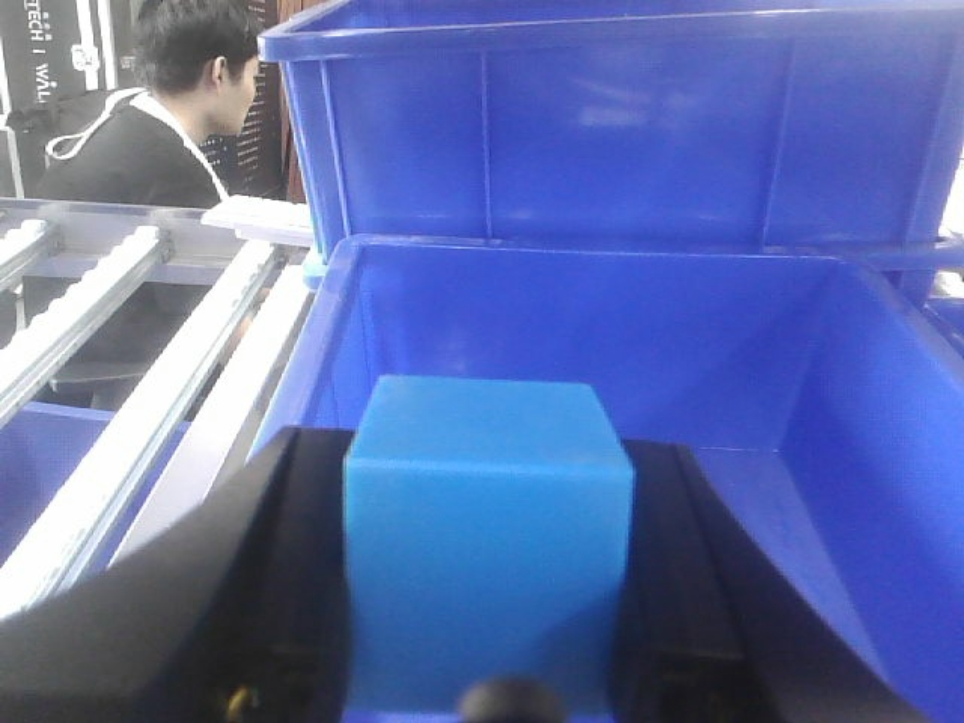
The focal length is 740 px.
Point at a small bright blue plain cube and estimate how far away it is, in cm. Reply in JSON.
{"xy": [490, 488], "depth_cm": 8.8}
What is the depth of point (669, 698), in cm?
7.4
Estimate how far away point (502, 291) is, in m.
0.51
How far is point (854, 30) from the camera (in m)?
0.44
